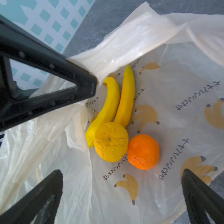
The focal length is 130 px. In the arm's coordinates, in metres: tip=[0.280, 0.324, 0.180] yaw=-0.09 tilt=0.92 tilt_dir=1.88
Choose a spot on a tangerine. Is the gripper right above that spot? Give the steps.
Tangerine: pixel (143, 152)
Going straight down, the gripper lands at: (162, 167)
Error right in the image: about -0.025 m
Error up in the image: about 0.024 m
Image right, in the arm's axes = (cos(yaw), sin(yaw)) = (cos(-0.09), sin(-0.09)) = (0.996, -0.090)
Image up, in the arm's axes = (-sin(yaw), cos(yaw)) = (0.090, 0.996)
Move = error right * image right + error up * image up = -0.025 * (0.996, -0.090) + 0.024 * (0.090, 0.996) = (-0.023, 0.026) m
Goal = tip + move = (0.280, 0.324) + (-0.023, 0.026) = (0.257, 0.350) m
Distance to move = sqrt((-0.023)^2 + 0.026^2) = 0.035 m
Lined up (within 0.02 m)? 0.035 >= 0.02, so no
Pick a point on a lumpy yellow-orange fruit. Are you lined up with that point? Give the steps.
Lumpy yellow-orange fruit: pixel (111, 144)
Going straight down, the gripper lands at: (162, 167)
Error right in the image: about -0.073 m
Error up in the image: about 0.037 m
Image right, in the arm's axes = (cos(yaw), sin(yaw)) = (cos(-0.09), sin(-0.09)) = (0.996, -0.090)
Image up, in the arm's axes = (-sin(yaw), cos(yaw)) = (0.090, 0.996)
Move = error right * image right + error up * image up = -0.073 * (0.996, -0.090) + 0.037 * (0.090, 0.996) = (-0.069, 0.043) m
Goal = tip + move = (0.280, 0.324) + (-0.069, 0.043) = (0.211, 0.367) m
Distance to move = sqrt((-0.069)^2 + 0.043^2) = 0.081 m
Lined up (within 0.02 m)? 0.081 >= 0.02, so no
